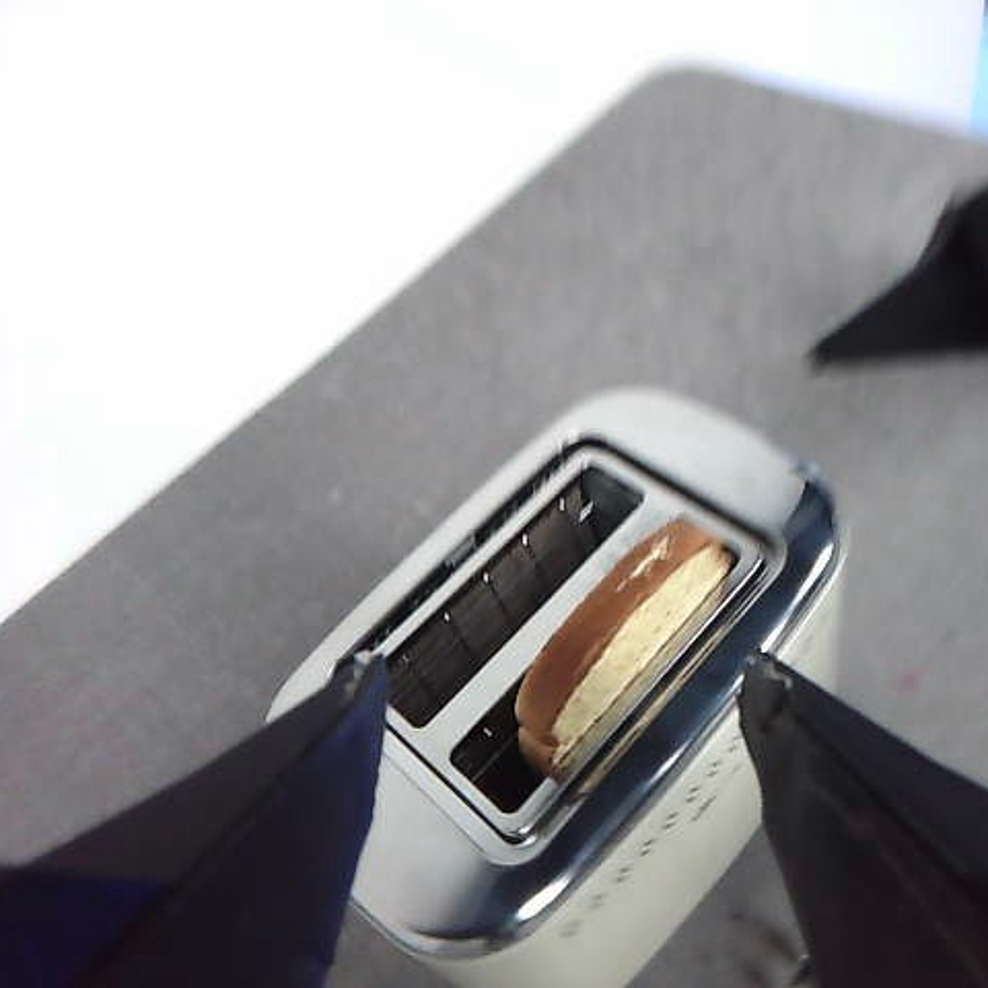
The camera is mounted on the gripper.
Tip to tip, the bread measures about 11.1 cm.
